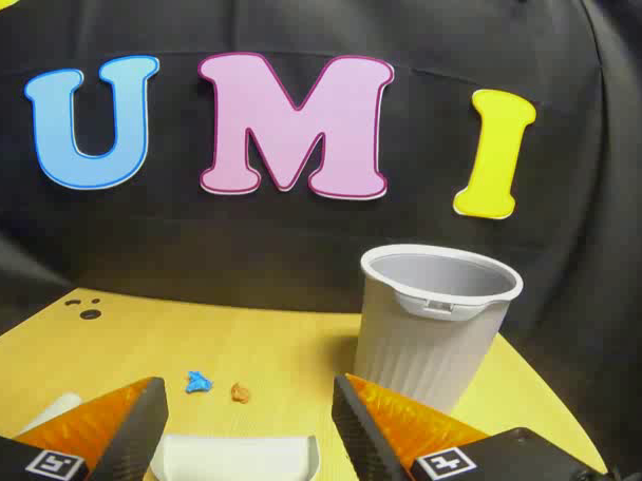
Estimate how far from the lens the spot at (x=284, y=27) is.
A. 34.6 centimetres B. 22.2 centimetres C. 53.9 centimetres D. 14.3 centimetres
C. 53.9 centimetres
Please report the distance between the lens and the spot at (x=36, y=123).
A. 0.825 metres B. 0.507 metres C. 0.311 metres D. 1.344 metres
B. 0.507 metres
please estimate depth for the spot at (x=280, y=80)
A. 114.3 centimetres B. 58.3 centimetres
B. 58.3 centimetres
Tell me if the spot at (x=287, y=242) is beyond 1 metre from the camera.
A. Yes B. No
B. No
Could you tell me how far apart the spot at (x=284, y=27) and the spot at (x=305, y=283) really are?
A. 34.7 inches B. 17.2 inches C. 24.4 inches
C. 24.4 inches
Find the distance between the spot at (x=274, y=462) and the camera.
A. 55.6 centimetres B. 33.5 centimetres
B. 33.5 centimetres
